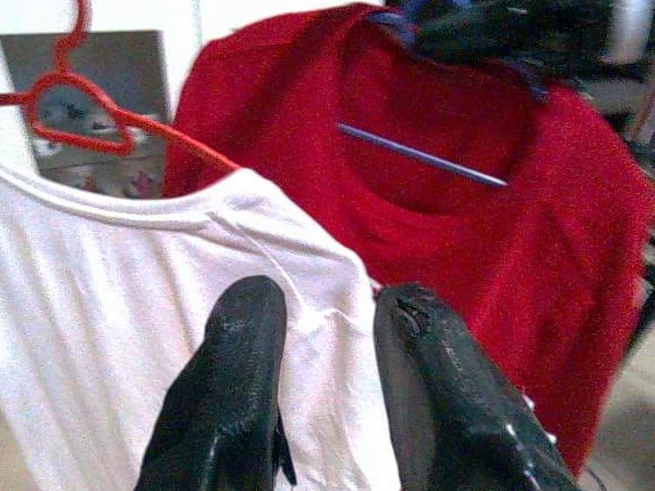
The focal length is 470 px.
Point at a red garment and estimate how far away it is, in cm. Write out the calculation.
Position in the image: (534, 257)
Endpoints: (271, 19), (630, 330)
Size in pixels = √((630 - 271)² + (330 - 19)²) = 475 px
Actual size ≈ 36.4 cm
Depth = focal length × actual size / size in pixels = 470 × 36.4 / 475 = 36.0 cm
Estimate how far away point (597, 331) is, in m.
0.368
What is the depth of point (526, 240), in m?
0.353
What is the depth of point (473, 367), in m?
0.067
